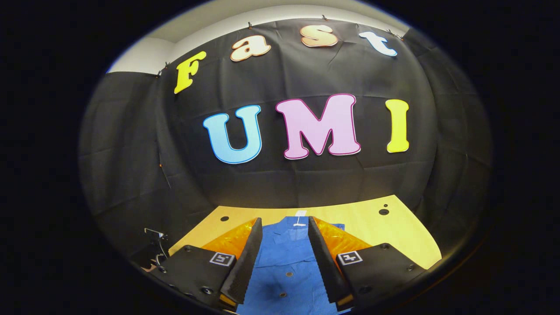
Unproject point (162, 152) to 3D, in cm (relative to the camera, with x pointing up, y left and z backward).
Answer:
(6.8, 78.1, -67.1)

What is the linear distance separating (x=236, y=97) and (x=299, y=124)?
352 mm

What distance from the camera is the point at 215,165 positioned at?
746mm

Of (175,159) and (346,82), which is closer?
(346,82)

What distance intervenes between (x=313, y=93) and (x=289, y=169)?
42.8cm

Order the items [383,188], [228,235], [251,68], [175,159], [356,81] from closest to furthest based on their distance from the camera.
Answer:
[228,235], [356,81], [251,68], [383,188], [175,159]

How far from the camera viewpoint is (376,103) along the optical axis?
49.2 centimetres

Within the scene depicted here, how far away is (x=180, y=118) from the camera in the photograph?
671mm

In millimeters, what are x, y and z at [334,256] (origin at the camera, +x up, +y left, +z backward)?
(-73, -36, -70)

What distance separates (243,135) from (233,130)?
61 millimetres

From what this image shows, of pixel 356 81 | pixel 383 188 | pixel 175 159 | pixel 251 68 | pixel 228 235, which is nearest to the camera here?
pixel 228 235

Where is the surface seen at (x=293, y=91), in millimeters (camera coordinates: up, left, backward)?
(356, -54, -558)

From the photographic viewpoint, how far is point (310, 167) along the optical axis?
2.175 ft

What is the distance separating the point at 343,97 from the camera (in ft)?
1.697

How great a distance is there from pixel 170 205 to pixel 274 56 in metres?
1.118

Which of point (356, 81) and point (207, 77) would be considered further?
point (207, 77)

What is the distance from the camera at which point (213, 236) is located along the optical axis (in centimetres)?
54.9

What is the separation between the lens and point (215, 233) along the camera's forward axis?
57.5 cm

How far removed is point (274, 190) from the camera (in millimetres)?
748

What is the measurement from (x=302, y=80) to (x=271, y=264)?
84.1 centimetres

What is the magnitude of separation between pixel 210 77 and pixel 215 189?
0.776 meters

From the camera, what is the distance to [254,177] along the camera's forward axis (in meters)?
0.738

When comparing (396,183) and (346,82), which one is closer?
(346,82)
